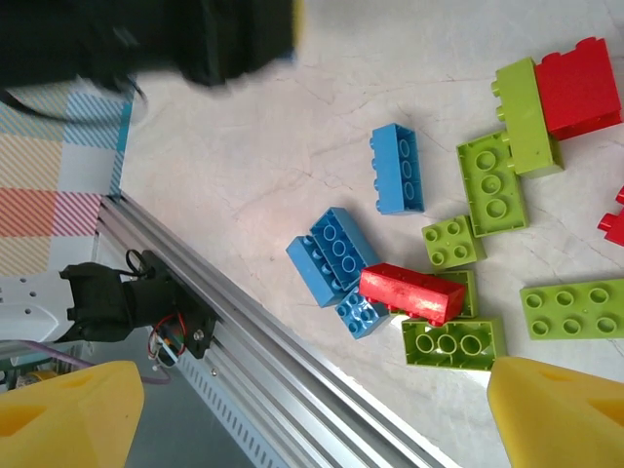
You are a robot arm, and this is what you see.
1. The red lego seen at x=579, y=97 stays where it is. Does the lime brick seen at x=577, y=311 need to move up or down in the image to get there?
Up.
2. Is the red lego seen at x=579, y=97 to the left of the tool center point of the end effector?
No.
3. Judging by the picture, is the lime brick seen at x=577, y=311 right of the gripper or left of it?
Right.
